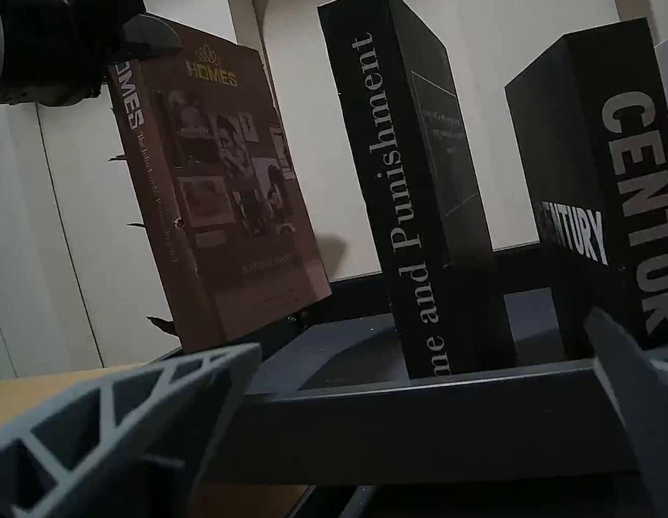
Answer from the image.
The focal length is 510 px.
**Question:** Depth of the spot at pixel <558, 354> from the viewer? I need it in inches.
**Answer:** 15.3 in

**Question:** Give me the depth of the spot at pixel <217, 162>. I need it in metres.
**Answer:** 0.415 m

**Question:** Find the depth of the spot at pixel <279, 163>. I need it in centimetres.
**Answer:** 49.4 cm

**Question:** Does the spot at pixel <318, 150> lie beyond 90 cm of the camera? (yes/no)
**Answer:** yes

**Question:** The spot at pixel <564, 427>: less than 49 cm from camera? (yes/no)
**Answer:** yes

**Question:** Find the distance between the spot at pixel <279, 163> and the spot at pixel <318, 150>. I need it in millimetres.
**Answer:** 1536 mm

